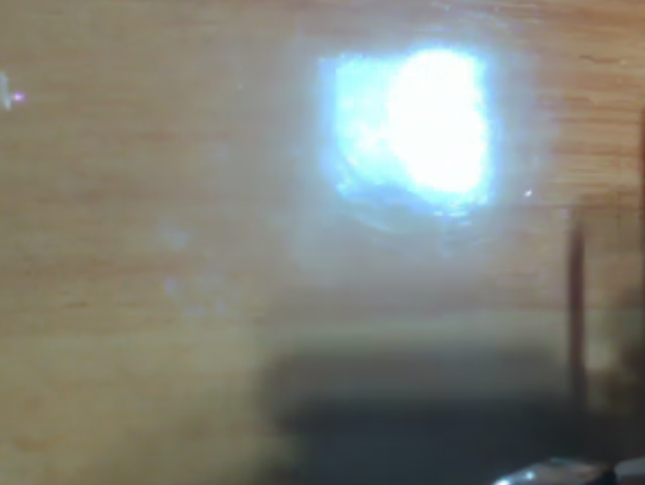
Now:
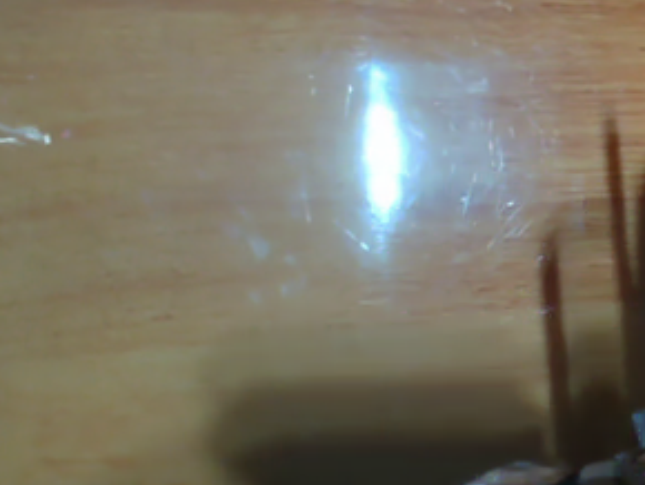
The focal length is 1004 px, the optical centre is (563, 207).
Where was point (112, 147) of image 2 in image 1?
[34, 133]
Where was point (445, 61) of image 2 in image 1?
[378, 59]
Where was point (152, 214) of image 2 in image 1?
[71, 201]
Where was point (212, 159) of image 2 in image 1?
[135, 148]
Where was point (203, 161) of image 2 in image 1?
[126, 150]
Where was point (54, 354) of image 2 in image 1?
out of view
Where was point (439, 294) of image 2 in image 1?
[359, 295]
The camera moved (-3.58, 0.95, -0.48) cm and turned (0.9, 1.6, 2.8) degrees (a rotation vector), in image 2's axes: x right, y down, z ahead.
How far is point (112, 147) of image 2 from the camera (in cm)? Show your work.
Same point in image 1: (34, 133)
Lens distortion: small
Without the rotation = (34, 133) rotated by (-0.9, -1.6, -2.8) degrees = (-5, 175)
Disparity in x = -5 - 112 = -117 px
Pixels from centre = -5 - 563 = -568 px
Depth = (focal length * move right - pixels from centre * move ahead) / disparity = (1004 * (-3.58) - (-568) * (-0.48)) / (-117) = (-3594.32 - 272.64) / (-117) = -3866.96 / (-117) = 33.1 cm
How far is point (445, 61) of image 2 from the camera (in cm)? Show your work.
Same point in image 1: (378, 59)
Lens distortion: small
Without the rotation = (378, 59) rotated by (-0.9, -1.6, -2.8) degrees = (343, 84)
Disparity in x = 343 - 445 = -102 px
Pixels from centre = 343 - 563 = -220 px
Depth = (focal length * move right - pixels from centre * move ahead) / disparity = (1004 * (-3.58) - (-220) * (-0.48)) / (-102) = (-3594.32 - 105.6) / (-102) = -3699.92 / (-102) = 36.3 cm
